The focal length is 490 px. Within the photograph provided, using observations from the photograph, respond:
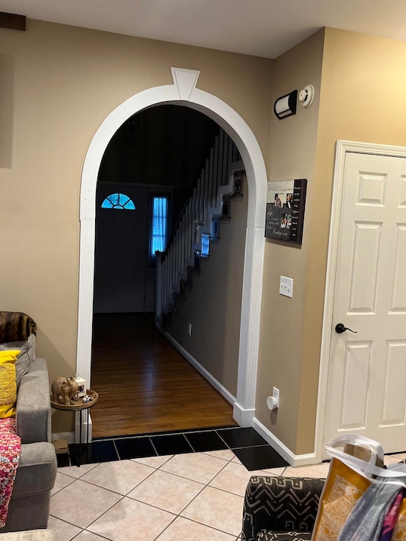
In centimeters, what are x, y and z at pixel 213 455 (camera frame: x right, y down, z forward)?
(7, 123, 325)

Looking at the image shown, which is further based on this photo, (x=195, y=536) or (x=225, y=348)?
(x=225, y=348)

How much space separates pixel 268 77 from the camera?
11.5 ft

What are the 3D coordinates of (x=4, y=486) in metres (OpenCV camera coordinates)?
(-0.86, 0.94, 2.12)

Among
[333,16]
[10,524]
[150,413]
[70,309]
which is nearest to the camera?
[10,524]

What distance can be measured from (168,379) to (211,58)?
287cm

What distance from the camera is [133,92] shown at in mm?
3194

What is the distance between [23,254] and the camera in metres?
3.05

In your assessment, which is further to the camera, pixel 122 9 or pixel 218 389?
pixel 218 389

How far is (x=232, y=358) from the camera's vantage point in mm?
4126

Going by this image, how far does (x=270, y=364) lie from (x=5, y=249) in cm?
195

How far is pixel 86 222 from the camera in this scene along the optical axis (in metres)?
3.16

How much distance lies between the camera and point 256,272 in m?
3.59

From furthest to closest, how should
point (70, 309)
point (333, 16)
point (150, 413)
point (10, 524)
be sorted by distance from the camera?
1. point (150, 413)
2. point (70, 309)
3. point (333, 16)
4. point (10, 524)

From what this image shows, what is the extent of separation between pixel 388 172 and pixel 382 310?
889 mm

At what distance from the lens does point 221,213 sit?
4.36 metres

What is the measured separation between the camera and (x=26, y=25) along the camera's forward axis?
291 cm

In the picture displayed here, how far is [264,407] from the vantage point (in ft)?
11.7

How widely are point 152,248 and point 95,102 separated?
169 inches

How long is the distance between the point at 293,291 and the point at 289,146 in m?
0.98

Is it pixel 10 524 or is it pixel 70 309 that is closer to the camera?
pixel 10 524

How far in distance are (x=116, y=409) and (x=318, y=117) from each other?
104 inches

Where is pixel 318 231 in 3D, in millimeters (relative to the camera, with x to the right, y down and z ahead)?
(717, -244, 3018)
